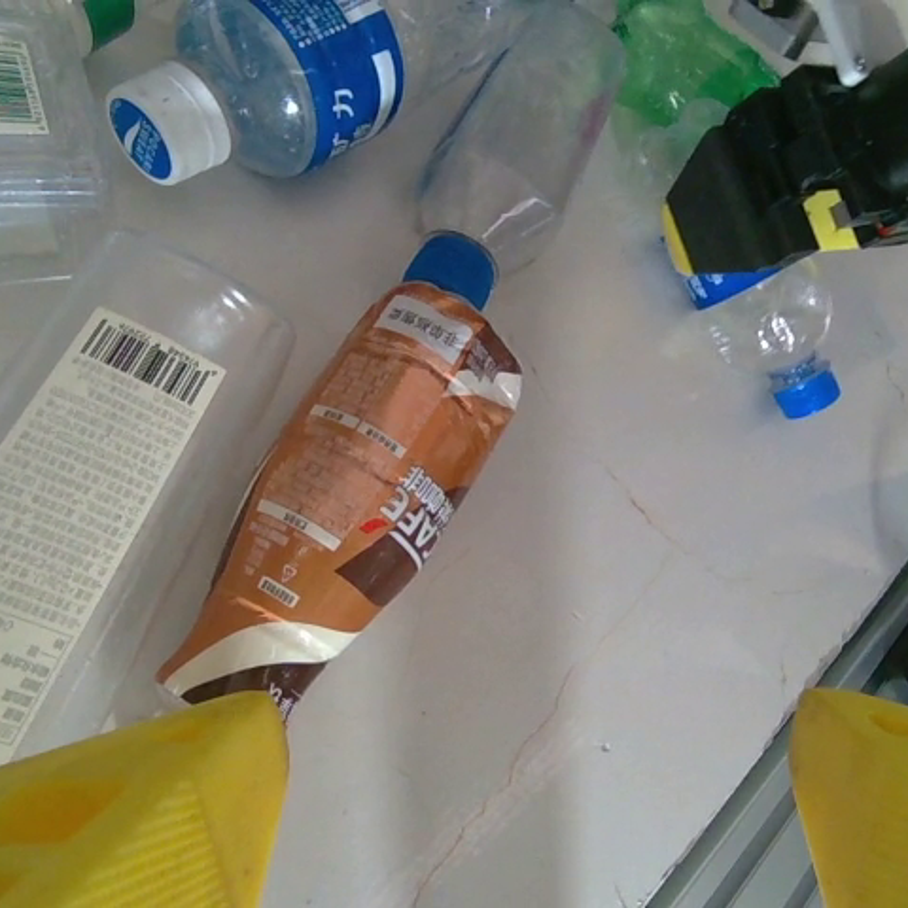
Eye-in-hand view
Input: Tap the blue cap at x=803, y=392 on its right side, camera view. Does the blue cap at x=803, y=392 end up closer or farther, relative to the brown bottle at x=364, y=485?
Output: closer
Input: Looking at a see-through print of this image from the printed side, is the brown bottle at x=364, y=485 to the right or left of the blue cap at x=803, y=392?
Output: left
